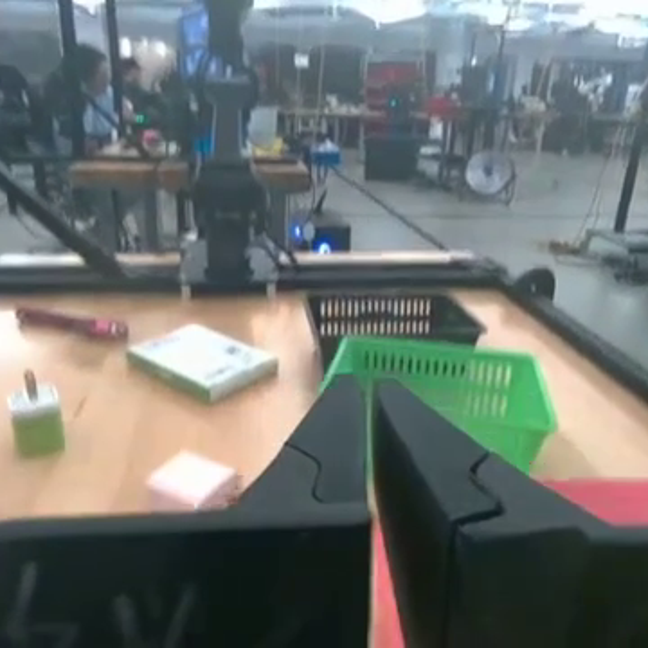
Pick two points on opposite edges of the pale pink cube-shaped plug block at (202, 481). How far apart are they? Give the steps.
Real span ~ 5.3 cm
Edge pixels: (148, 481), (238, 481)
Span in pixels = 238 - 148 = 90 px
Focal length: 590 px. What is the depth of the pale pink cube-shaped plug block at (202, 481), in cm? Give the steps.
Depth = focal length * real span / span in pixels = 590 * 5.3 / 90 = 34.7 cm
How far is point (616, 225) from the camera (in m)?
4.41
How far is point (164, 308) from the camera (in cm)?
69.3
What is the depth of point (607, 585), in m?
0.04
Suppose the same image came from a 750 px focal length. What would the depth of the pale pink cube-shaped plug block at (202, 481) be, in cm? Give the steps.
Depth = focal length * real span / span in pixels = 750 * 5.3 / 90 = 44.2 cm
